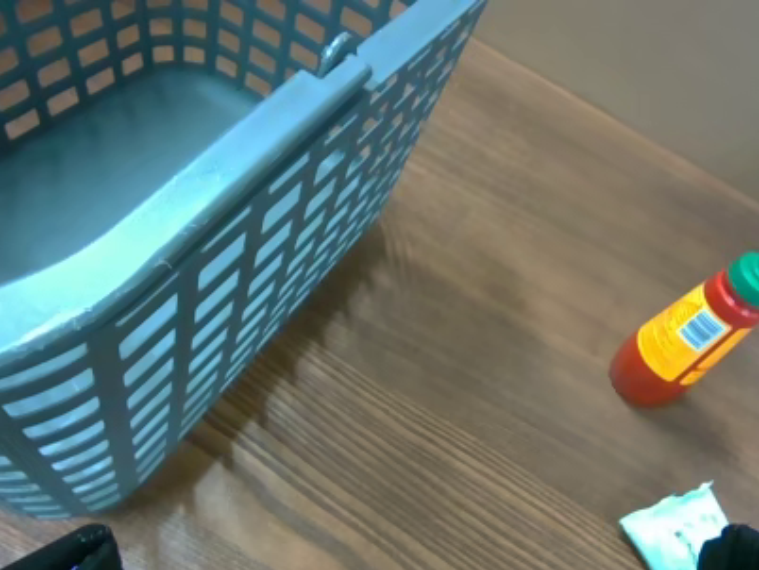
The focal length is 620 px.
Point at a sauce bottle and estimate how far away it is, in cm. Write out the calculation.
Location: (690, 336)
Endpoints: (689, 293), (735, 343)
Span in pixels = √((735 - 689)² + (343 - 293)²) = 68 px
Real span ≈ 4.7 cm
Depth = focal length × real span / span in pixels = 620 × 4.7 / 68 = 42.9 cm
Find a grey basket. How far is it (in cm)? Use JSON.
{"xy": [110, 167], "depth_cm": 45.6}
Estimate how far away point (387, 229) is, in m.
0.54
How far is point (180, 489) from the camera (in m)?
0.38
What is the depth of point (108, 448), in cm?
23.4
